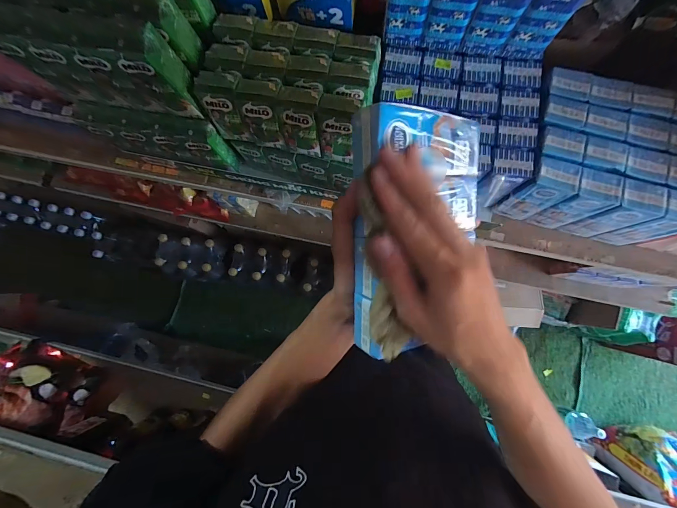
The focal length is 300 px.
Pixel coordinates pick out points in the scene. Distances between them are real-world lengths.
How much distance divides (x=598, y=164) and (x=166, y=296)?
158.6cm

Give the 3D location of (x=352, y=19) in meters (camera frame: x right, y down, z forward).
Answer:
(0.018, -0.304, 0.392)

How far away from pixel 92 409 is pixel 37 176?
0.760 metres

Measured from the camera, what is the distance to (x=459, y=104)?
0.393m

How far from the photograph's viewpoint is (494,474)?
10.97 inches

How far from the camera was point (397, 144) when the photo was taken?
237mm

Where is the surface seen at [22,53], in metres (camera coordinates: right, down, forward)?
(-0.325, -0.206, 0.311)

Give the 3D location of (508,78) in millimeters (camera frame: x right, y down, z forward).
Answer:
(222, -228, 394)

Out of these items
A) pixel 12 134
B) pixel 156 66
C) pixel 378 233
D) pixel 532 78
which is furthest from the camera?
pixel 12 134

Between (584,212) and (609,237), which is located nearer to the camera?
(584,212)

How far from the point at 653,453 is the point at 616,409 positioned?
0.833 feet

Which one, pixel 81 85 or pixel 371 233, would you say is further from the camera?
pixel 81 85

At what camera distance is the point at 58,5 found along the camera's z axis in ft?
0.946

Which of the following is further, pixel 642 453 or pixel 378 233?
pixel 642 453

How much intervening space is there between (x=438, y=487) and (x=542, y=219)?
15.80 inches

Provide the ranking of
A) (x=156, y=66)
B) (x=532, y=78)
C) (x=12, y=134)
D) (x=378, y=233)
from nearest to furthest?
1. (x=378, y=233)
2. (x=156, y=66)
3. (x=532, y=78)
4. (x=12, y=134)

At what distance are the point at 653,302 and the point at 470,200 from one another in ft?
3.352

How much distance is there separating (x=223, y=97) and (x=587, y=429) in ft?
5.505

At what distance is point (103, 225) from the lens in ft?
4.364

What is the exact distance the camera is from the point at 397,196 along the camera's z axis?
0.675 ft

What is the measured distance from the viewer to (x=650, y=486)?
3.627 feet

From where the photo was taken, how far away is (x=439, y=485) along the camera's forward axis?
224 millimetres

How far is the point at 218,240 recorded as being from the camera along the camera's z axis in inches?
47.30
